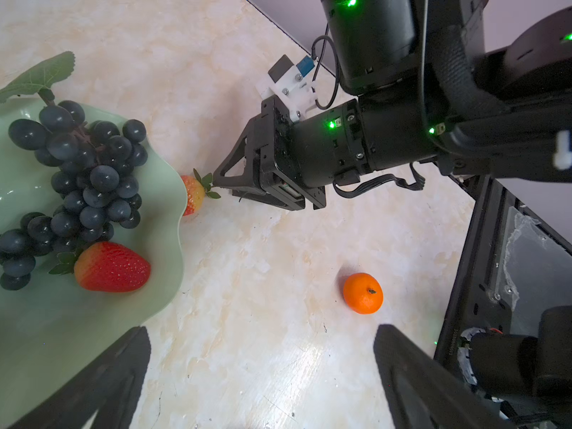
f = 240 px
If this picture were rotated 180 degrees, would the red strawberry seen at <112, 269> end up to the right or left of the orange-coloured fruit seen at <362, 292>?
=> right
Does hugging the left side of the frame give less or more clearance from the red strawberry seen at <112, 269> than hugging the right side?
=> less
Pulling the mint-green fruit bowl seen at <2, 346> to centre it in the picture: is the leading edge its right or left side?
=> right
